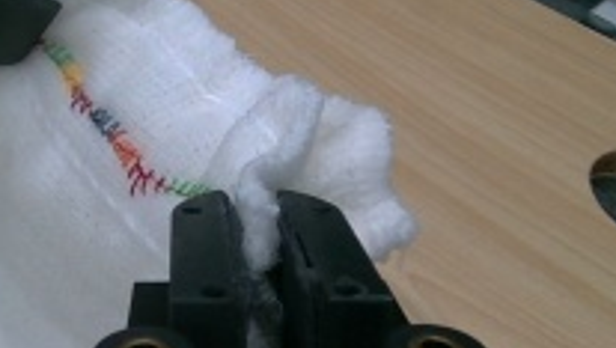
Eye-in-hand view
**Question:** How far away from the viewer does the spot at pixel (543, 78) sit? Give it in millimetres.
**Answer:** About 309mm.

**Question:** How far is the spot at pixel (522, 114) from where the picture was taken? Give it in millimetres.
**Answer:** Somewhere near 290mm.

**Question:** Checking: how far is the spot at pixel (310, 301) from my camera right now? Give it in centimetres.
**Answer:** The depth is 7.5cm.

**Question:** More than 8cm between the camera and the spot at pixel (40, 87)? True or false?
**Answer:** True.

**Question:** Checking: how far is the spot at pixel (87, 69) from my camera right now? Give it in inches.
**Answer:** 5.1in.

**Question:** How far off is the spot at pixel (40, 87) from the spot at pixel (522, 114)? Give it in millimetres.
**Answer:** Approximately 212mm.

